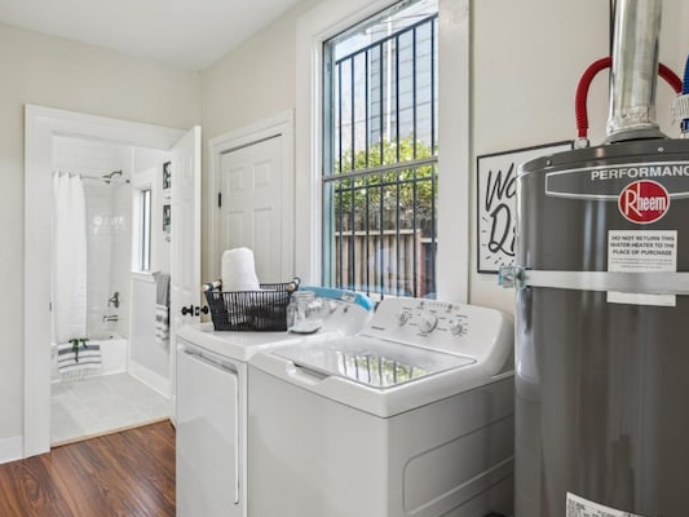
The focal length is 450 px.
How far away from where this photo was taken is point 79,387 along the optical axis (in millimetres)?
4119

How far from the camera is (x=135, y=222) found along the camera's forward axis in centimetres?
467

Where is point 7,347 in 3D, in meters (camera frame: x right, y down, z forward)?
(-2.08, 0.54, 2.81)

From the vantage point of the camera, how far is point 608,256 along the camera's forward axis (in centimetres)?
78

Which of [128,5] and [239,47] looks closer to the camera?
[128,5]

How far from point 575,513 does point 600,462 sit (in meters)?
0.12

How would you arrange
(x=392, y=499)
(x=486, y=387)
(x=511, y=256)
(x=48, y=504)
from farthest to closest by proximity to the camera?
(x=48, y=504), (x=511, y=256), (x=486, y=387), (x=392, y=499)

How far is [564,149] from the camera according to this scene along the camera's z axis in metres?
1.43

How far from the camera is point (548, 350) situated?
89 cm

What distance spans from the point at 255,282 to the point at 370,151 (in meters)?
0.87

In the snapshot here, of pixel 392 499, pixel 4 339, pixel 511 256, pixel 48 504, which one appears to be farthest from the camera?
pixel 4 339

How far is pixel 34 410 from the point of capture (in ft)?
9.36

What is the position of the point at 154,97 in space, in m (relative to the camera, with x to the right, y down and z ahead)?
(-1.40, -1.19, 3.35)

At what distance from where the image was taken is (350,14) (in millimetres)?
2238

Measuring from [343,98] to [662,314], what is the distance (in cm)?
202

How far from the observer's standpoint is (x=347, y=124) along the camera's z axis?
7.95ft

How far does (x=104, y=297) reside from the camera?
4997 millimetres

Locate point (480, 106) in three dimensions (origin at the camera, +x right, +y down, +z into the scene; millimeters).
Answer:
(507, -567, 1685)

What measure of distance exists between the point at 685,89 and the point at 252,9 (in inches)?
93.1

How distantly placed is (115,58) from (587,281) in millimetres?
3441

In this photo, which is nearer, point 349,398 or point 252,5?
point 349,398

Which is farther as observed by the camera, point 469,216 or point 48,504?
point 48,504

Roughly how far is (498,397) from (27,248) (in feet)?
9.46
